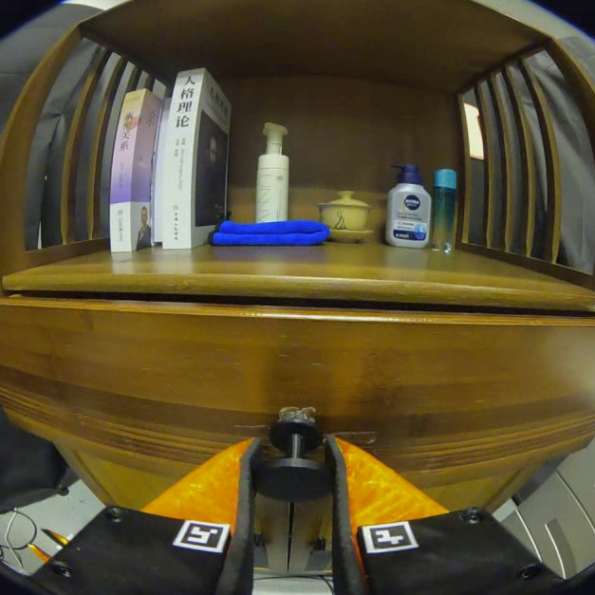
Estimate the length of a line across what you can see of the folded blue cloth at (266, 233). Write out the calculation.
Physical span ~ 13.3 cm
Endpoints: (214, 233), (329, 233)
Span in the image = 329 - 214 = 115 px
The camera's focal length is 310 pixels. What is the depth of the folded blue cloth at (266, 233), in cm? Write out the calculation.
Depth = focal length * physical span / span in the image = 310 * 13.3 / 115 = 35.9 cm
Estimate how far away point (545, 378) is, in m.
0.15
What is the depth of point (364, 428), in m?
0.17
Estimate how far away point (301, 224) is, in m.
0.35
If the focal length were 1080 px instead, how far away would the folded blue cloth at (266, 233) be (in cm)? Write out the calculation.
Depth = focal length * physical span / span in the image = 1080 * 13.3 / 115 = 124.9 cm
